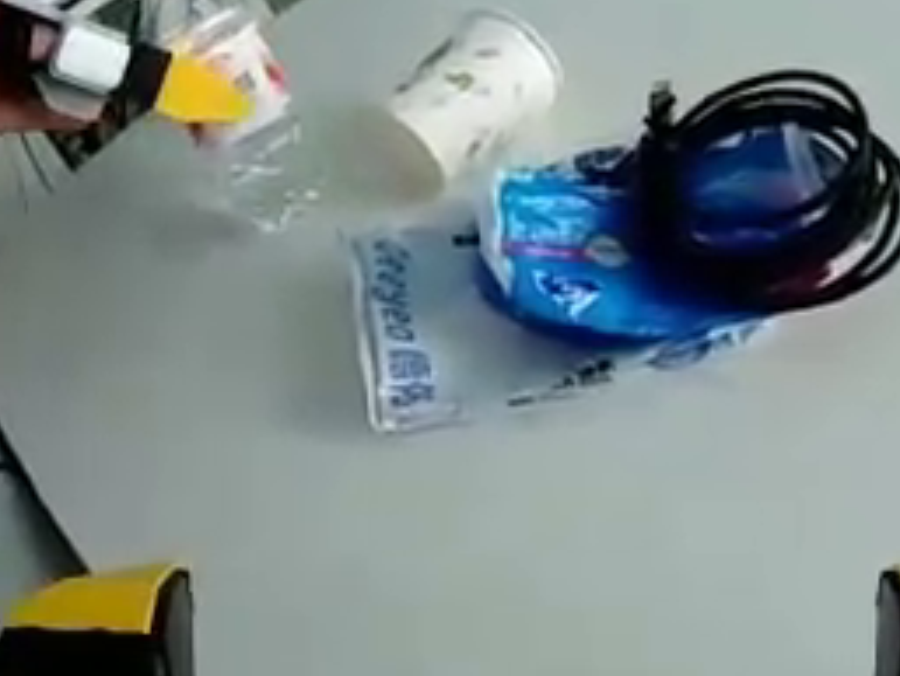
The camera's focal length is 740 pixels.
**Question:** If this photo is mirrored horizontally, which side of the bottle at (x=194, y=8) will the white paper cup be on, left or right?
**Answer:** Left.

**Question:** To place a cup beside the white paper cup on the side away from the bottle at (x=194, y=8), should it go left or right of the white paper cup in the image?
**Answer:** Right.

